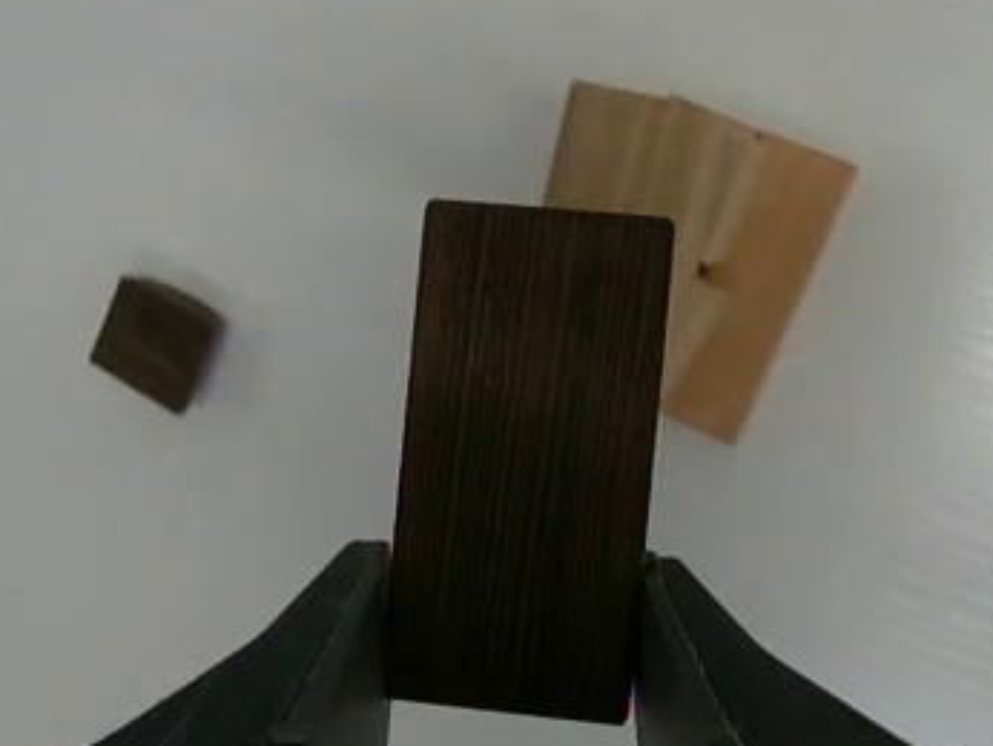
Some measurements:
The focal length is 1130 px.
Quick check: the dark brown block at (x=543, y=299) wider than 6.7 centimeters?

no

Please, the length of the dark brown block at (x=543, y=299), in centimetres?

5.9

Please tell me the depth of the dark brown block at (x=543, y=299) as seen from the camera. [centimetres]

13.1

